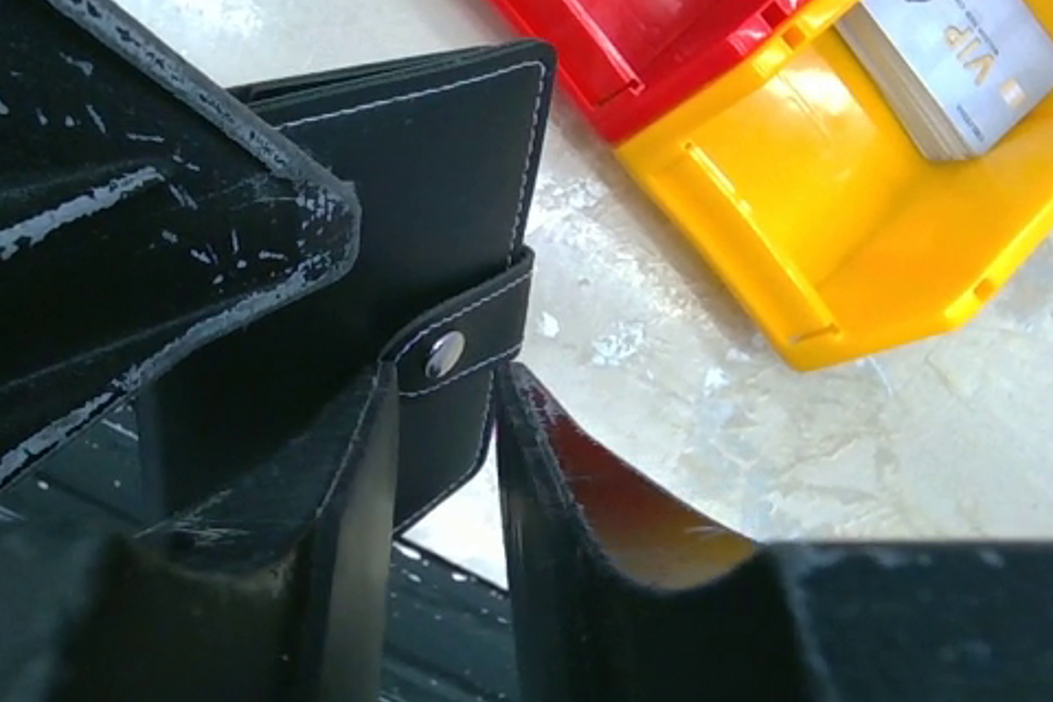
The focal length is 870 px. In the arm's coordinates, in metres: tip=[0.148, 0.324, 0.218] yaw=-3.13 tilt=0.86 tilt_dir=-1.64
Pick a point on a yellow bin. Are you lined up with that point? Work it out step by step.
Yellow bin: pixel (858, 248)
Going straight down, the gripper lands at: (443, 379)
Error right in the picture: about 0.195 m
Error up in the picture: about 0.028 m
Picture right, in the arm's axes = (cos(yaw), sin(yaw)) = (cos(-3.13), sin(-3.13)) = (-1.000, -0.012)
Picture up, in the arm's axes = (-sin(yaw), cos(yaw)) = (0.012, -1.000)
Move = error right * picture right + error up * picture up = 0.195 * (-1.000, -0.012) + 0.028 * (0.012, -1.000) = (-0.195, -0.030) m
New position = tip + move = (0.148, 0.324) + (-0.195, -0.030) = (-0.047, 0.294) m
Distance to move = sqrt((-0.195)^2 + (-0.030)^2) = 0.197 m
Lined up (within 0.02 m)? 0.197 >= 0.02, so no
